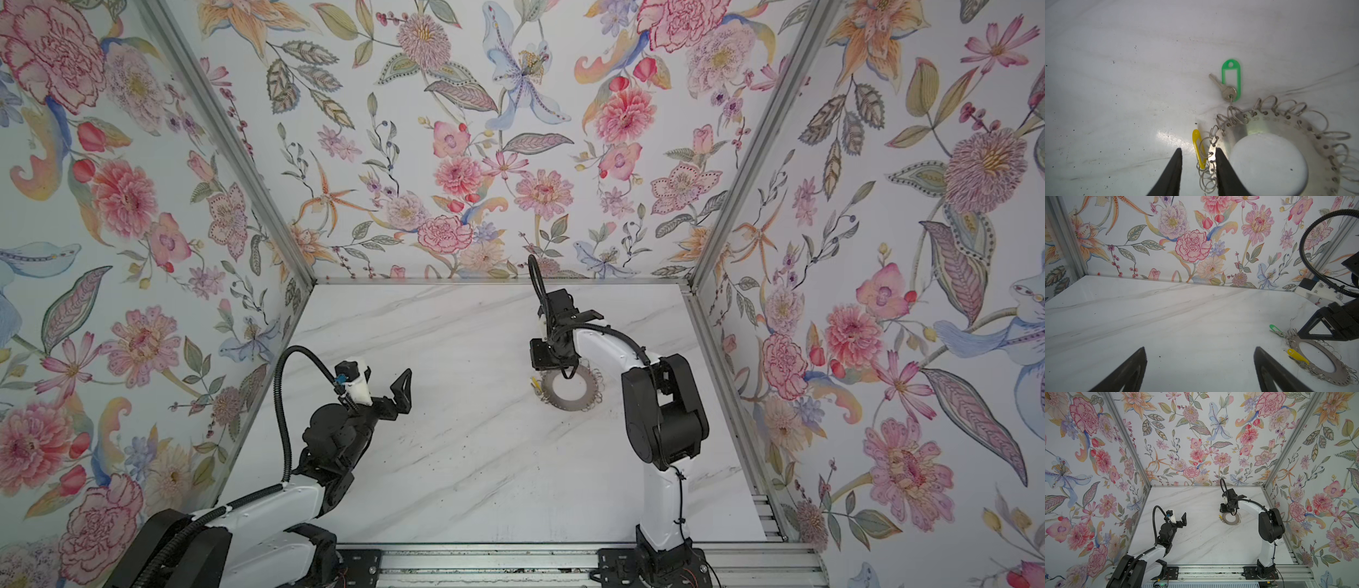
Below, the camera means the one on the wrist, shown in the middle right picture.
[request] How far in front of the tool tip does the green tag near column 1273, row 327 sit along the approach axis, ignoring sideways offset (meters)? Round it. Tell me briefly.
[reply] Around 0.23 m forward.
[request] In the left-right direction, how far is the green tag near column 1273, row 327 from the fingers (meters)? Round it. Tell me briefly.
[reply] 0.26 m to the right or so.
